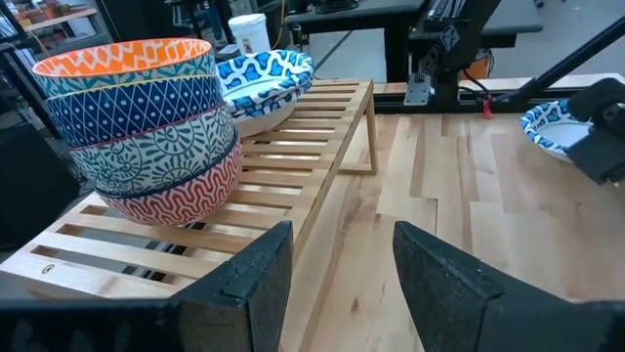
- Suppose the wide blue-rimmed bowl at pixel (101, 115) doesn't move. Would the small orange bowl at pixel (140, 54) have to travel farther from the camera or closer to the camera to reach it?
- Closer.
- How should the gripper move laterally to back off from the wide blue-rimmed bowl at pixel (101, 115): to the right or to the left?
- Right.
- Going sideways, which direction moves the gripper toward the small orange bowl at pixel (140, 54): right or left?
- Left.
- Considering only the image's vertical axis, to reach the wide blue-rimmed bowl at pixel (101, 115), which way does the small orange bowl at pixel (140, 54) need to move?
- Down.
